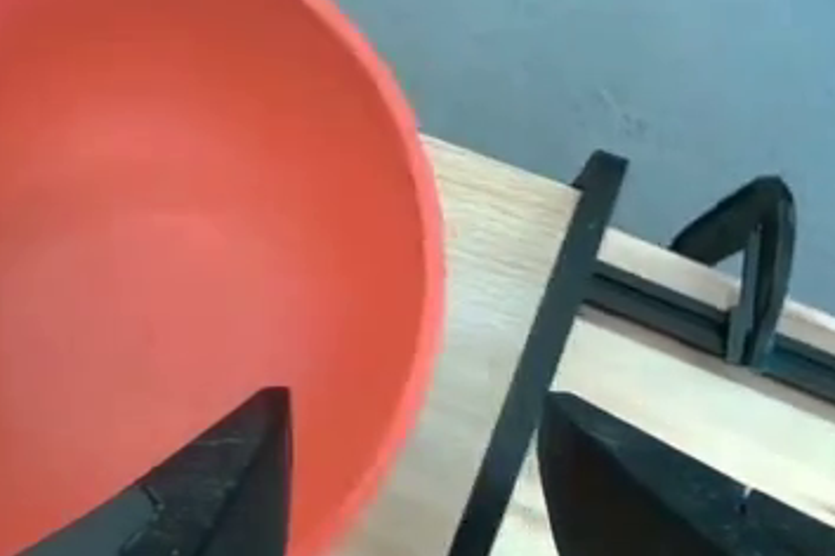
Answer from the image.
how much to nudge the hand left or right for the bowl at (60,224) Looks like 8.7 cm left.
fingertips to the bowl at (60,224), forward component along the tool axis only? Roughly 9.8 cm ahead of the tips.
